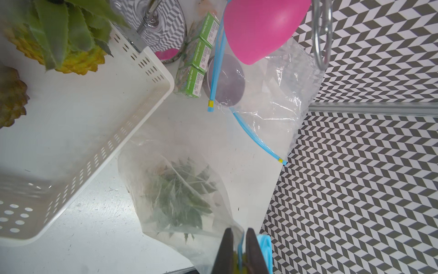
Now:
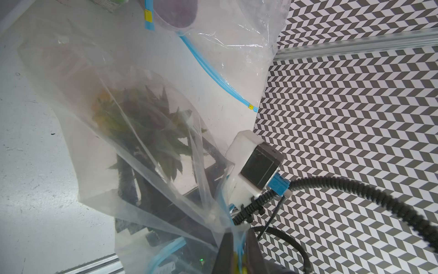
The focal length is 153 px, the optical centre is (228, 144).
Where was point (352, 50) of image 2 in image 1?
[384, 112]
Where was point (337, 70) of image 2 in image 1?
[368, 128]
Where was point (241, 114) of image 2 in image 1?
[270, 160]
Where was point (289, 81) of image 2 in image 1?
[319, 132]
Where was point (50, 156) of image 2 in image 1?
[131, 194]
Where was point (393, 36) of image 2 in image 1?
[428, 105]
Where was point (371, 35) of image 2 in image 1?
[404, 101]
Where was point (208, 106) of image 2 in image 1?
[242, 155]
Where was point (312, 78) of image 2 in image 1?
[342, 132]
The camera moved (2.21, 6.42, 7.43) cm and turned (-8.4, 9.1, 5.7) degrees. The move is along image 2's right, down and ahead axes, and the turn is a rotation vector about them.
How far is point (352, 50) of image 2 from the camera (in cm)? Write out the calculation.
In image 1: (384, 112)
Lens distortion: small, but non-square pixels can throw off triangulation
Estimated depth: about 55.1 cm
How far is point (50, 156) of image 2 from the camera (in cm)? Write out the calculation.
In image 1: (131, 194)
Lens distortion: small
With the camera's turn undone = (131, 194) rotated by (8.4, -9.1, -5.7) degrees = (103, 186)
Disparity in x = 103 - 50 = 53 px
Pixels from centre = 103 - 228 = -125 px
Depth = (focal length * move right - pixels from centre * move ahead) / disparity = (153 * 2.21 - (-125) * 7.43) / 53 = (338.13 - (-928.75)) / 53 = 1266.88 / 53 = 23.9 cm
